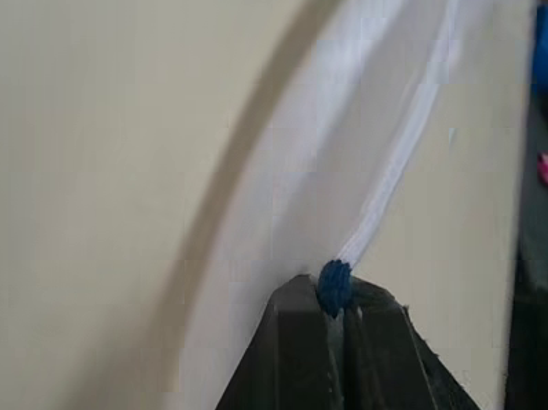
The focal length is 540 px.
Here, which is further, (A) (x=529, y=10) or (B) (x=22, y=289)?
(A) (x=529, y=10)

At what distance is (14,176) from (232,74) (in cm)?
6.3

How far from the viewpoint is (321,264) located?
0.355 feet

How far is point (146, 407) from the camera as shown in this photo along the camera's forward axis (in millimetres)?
99

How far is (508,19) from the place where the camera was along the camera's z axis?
287 millimetres

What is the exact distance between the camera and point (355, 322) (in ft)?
0.249

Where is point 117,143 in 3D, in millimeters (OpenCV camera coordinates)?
(-34, -13, 118)

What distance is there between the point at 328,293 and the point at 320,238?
2.6cm

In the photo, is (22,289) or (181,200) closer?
(22,289)

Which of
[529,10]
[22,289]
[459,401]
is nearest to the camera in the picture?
[459,401]

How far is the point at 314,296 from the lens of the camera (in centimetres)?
8.6

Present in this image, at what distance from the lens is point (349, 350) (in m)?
0.073

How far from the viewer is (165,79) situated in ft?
0.434

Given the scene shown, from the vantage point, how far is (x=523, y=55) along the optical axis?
283 millimetres

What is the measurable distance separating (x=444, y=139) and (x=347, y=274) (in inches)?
4.86

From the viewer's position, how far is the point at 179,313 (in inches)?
4.32

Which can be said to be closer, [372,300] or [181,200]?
[372,300]

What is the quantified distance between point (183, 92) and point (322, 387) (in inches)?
3.52

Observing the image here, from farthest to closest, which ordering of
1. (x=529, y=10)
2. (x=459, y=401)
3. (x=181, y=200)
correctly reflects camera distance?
(x=529, y=10), (x=181, y=200), (x=459, y=401)

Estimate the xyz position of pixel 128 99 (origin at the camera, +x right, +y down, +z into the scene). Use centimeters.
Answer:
(-3.3, -2.4, 12.4)

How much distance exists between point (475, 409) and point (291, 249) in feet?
0.178

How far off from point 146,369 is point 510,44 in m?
0.252

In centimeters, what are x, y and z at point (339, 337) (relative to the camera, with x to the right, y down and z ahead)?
(0.9, 1.9, 7.6)
